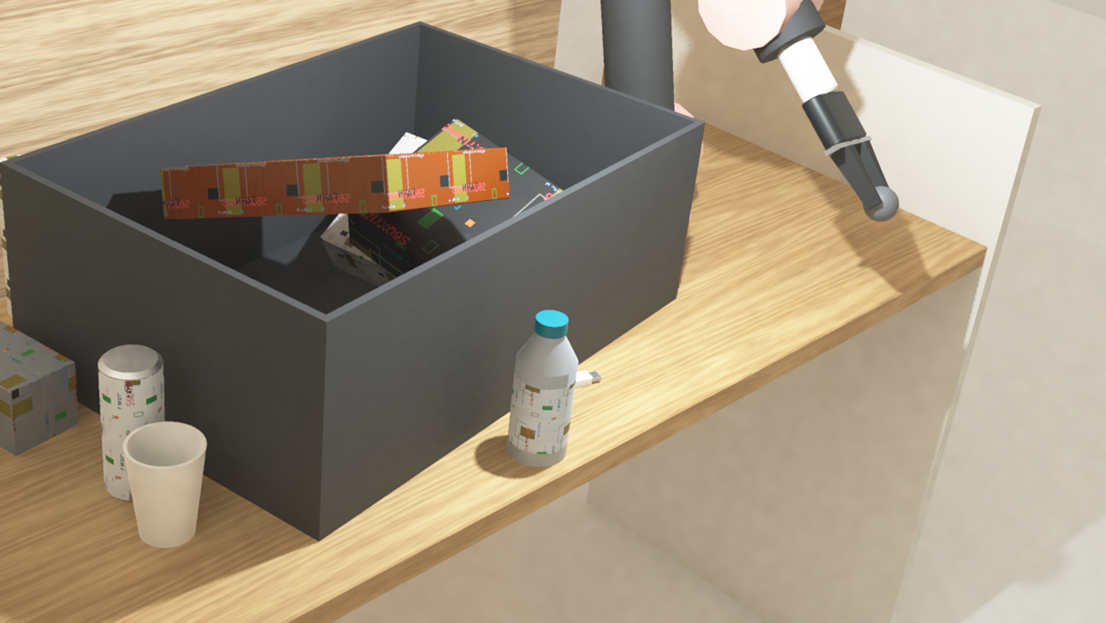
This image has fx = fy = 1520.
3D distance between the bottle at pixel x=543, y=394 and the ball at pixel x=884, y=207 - 0.51 meters.
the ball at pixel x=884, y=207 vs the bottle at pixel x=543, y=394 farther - The ball.
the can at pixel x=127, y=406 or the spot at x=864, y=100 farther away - The spot at x=864, y=100.
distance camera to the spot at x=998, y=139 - 1.90 meters.
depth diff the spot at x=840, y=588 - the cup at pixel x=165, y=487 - 1.07 meters.
